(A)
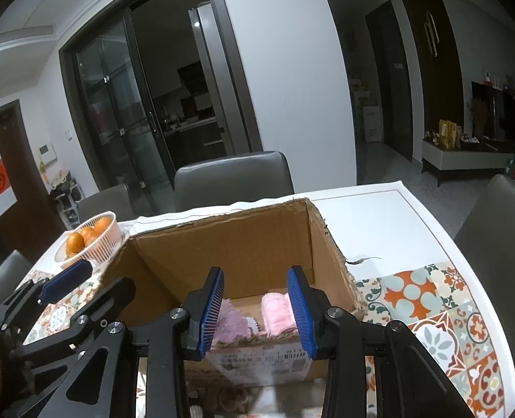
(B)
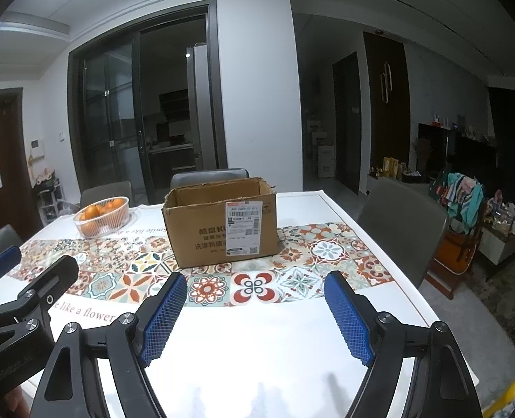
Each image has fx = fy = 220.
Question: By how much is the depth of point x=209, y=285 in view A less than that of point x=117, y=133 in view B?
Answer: 147.7 centimeters

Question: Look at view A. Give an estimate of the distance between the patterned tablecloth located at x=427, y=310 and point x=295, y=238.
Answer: 21.7 centimeters

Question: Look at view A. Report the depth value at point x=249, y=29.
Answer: 91.5 centimeters

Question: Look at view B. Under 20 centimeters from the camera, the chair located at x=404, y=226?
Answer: no

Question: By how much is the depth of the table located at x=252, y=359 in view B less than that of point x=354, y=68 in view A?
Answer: 237.5 centimeters

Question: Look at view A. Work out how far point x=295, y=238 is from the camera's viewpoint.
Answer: 24.5 centimeters

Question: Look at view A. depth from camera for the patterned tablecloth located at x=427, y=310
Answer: 20.0 centimeters

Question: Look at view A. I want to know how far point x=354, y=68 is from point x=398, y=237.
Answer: 348.4 centimeters

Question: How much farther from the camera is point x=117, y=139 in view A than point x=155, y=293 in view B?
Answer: 109.3 centimeters

